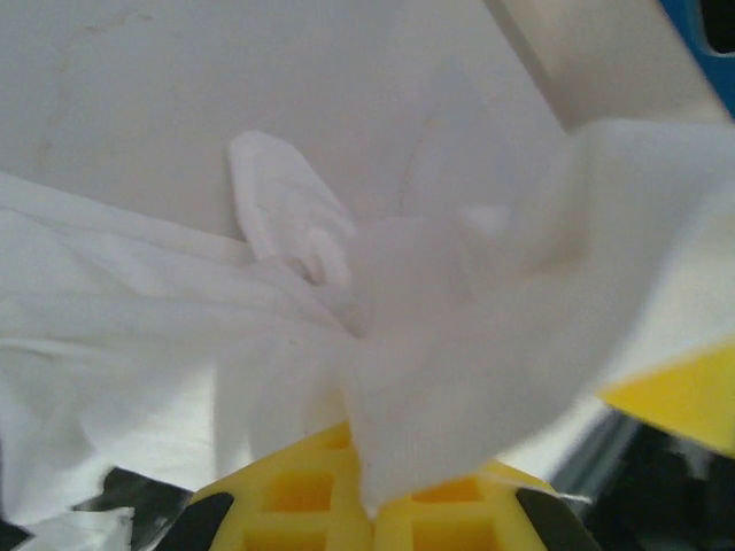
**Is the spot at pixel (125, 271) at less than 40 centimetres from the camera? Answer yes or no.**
Yes

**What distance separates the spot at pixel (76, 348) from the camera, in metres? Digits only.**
0.230

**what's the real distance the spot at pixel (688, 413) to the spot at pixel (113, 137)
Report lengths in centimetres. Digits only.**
32.9

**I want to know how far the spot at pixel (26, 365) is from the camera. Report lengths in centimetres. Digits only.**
22.1

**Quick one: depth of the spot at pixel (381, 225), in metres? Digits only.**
0.363

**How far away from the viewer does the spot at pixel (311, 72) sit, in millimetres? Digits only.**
387

